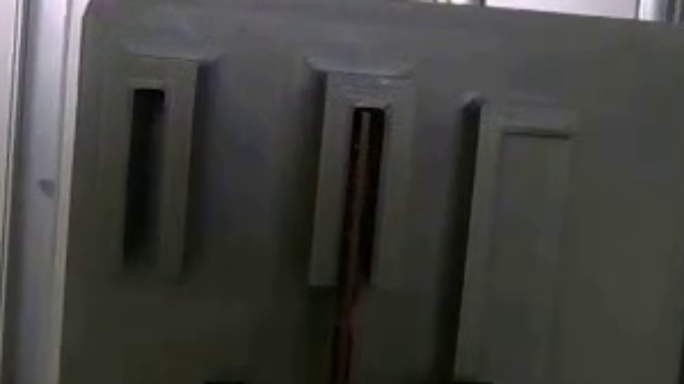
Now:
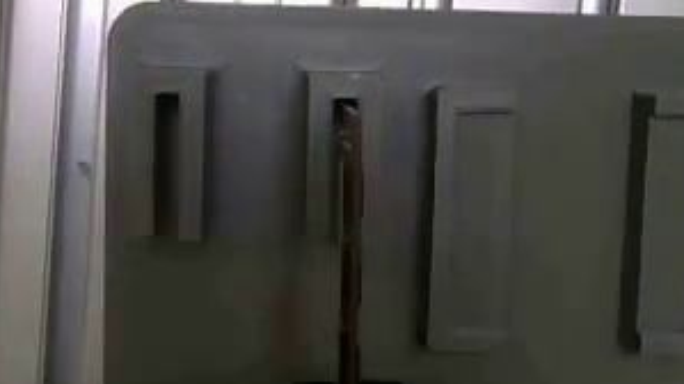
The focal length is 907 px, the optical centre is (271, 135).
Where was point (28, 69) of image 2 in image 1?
out of view
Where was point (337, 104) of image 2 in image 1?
[358, 113]
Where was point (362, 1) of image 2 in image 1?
out of view
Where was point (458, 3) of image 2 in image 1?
out of view
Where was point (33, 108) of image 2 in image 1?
out of view
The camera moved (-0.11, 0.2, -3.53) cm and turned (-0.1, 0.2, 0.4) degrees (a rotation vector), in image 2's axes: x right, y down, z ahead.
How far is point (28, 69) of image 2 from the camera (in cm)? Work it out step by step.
In image 1: out of view, so can't triangulate
Depth by eye ≈ 20.9 cm
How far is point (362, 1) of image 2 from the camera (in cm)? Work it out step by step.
In image 1: out of view, so can't triangulate
Depth by eye ≈ 20.8 cm
